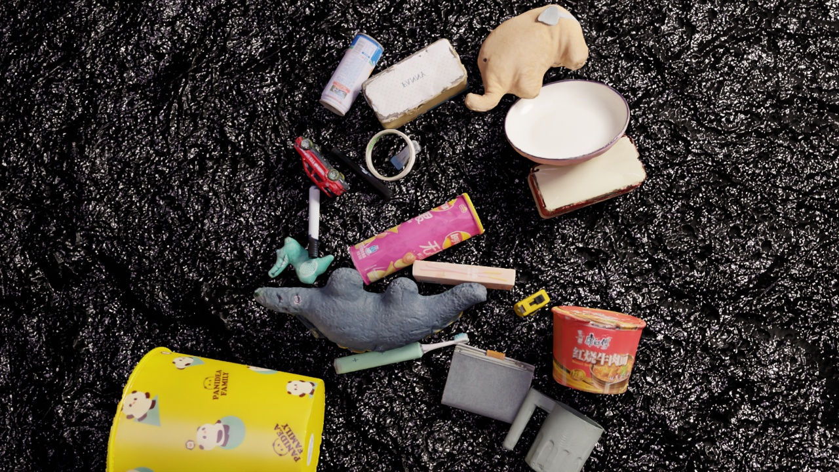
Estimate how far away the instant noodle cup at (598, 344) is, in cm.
91.0
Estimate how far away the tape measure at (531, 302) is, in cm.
95.5
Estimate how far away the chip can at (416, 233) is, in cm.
97.6
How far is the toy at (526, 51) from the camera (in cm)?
99.1
